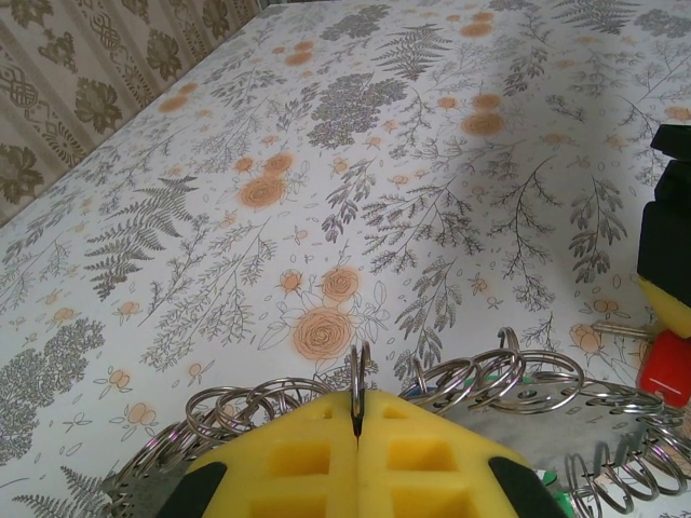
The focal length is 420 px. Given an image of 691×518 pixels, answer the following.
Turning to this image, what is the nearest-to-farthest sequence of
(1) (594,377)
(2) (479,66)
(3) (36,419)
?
(1) (594,377)
(3) (36,419)
(2) (479,66)

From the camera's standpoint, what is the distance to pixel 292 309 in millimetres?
299

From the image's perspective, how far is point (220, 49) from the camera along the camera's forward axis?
66.2cm

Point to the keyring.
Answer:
(638, 406)

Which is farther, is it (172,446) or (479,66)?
(479,66)

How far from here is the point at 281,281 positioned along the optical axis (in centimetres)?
31.8

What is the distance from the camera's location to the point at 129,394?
278 mm

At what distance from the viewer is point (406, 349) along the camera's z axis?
10.33 inches

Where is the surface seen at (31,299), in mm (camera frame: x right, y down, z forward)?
(-273, 34, 358)

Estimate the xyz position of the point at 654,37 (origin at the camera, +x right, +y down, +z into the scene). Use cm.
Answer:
(32.8, -23.9, 44.7)

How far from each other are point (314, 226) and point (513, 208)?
158 mm

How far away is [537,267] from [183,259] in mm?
278

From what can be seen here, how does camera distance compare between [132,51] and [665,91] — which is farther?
[132,51]

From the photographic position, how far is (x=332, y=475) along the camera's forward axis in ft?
0.199

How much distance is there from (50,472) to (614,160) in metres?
0.456

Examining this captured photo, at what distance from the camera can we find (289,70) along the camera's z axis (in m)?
0.561

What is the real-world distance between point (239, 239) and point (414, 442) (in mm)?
310

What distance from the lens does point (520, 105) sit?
411 millimetres
